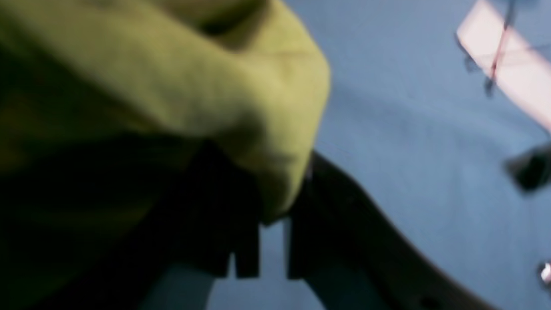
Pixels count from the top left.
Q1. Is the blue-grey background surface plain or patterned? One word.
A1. plain

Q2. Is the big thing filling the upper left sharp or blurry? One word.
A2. blurry

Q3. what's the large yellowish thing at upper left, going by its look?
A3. soft, cloth-like yellow-green material

Q4. Please compute the straight-line distance between the spot at pixel (548, 256) and the spot at (513, 69).
A4. 8 inches

